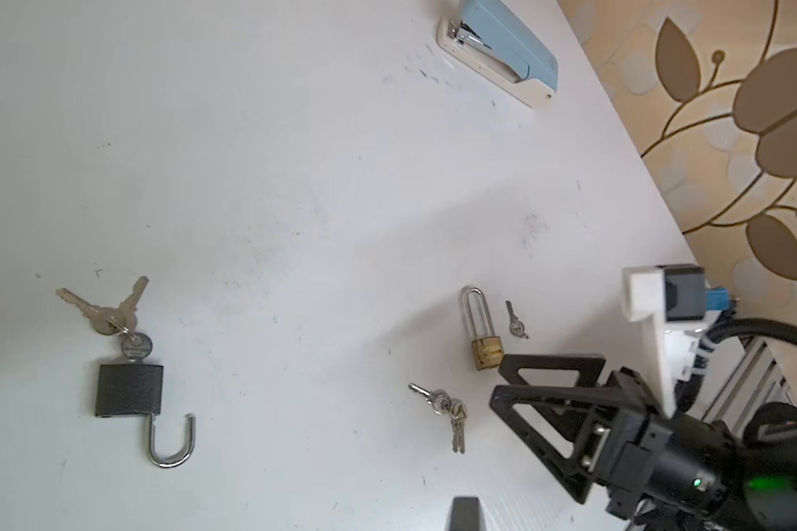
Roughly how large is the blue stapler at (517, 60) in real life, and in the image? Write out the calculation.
Actual size ≈ 14.1 cm
Edges: (457, 11), (555, 91)
Size in the image = √((555 - 457)² + (91 - 11)²) = 127 px
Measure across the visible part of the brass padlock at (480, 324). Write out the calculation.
Actual size ≈ 7.7 cm
Edges: (471, 286), (492, 368)
Size in the image = √((492 - 471)² + (368 - 286)²) = 85 px
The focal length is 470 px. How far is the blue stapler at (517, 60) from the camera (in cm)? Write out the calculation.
Distance = focal length · actual size / size in the image = 470 · 14.1 / 127 = 52.2 cm
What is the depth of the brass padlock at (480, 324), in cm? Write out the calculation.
Distance = focal length · actual size / size in the image = 470 · 7.7 / 85 = 42.6 cm
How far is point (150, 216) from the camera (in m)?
0.32
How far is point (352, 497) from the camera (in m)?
0.34
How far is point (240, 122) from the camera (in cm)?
37.8
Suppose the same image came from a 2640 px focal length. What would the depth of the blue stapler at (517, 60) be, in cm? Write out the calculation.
Distance = focal length · actual size / size in the image = 2640 · 14.1 / 127 = 293.1 cm
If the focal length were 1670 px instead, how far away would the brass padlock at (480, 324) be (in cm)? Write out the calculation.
Distance = focal length · actual size / size in the image = 1670 · 7.7 / 85 = 151.3 cm
